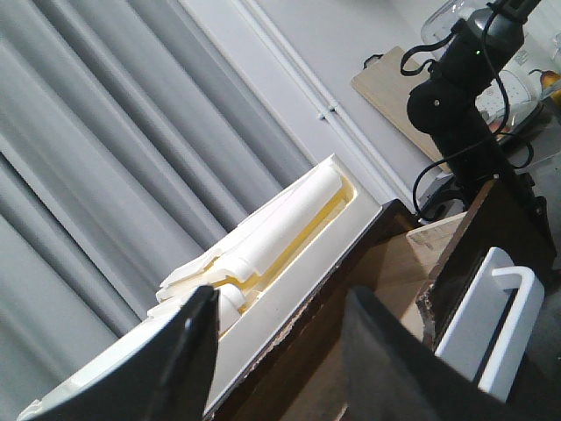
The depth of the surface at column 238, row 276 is 332mm.
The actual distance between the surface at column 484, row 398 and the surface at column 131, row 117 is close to 949mm.
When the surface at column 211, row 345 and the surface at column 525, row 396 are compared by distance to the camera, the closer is the surface at column 211, row 345.
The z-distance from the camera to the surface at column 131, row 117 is 928mm.
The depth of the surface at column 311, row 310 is 335mm.
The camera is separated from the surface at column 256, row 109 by 1074mm.
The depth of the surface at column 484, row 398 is 67mm.
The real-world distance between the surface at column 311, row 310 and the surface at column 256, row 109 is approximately 802mm.
